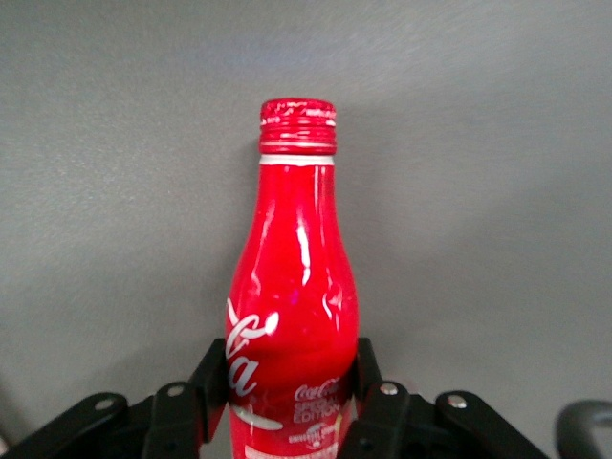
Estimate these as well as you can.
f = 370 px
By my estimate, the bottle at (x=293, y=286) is 123mm from the camera.
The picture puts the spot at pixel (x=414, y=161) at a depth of 176mm.
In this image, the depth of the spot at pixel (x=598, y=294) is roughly 196mm.
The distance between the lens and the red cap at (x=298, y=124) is 121mm.
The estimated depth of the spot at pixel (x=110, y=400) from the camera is 103mm.
